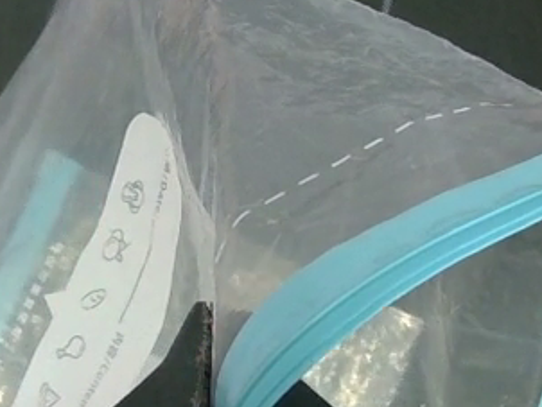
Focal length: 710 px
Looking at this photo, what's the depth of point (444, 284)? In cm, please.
32.3 cm.

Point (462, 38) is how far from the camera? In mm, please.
328 mm.

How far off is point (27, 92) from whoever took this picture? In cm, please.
29.8 cm.

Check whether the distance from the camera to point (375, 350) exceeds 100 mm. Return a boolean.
True

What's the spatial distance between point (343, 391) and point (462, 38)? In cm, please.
16.8 cm.

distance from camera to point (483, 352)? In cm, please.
32.5 cm.

